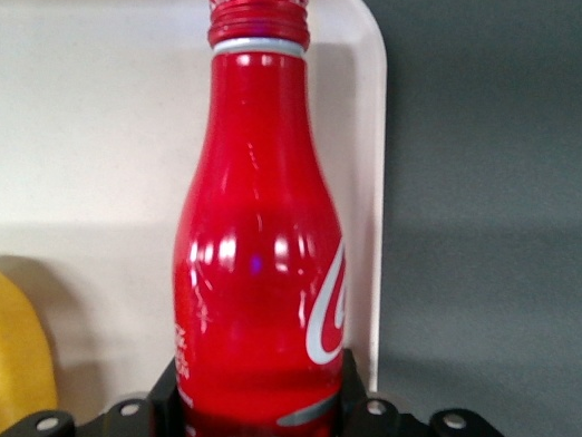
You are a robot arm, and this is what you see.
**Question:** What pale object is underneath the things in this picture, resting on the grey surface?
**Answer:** a whitish tray

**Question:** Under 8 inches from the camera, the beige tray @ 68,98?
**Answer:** Yes.

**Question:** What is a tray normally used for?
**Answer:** It is used for holding or carrying items together.

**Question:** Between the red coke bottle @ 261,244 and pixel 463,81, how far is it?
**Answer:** The distance separating pixel 463,81 and the red coke bottle @ 261,244 is roughly 4.3 inches.

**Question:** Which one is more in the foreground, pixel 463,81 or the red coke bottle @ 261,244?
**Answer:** Of pixel 463,81 and the red coke bottle @ 261,244, the one in front from the camera's view is the red coke bottle @ 261,244.

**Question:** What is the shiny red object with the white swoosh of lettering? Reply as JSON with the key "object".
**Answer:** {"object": "Coke bottle"}

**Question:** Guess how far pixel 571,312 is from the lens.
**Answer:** Pixel 571,312 sits 6.5 inches from the camera.

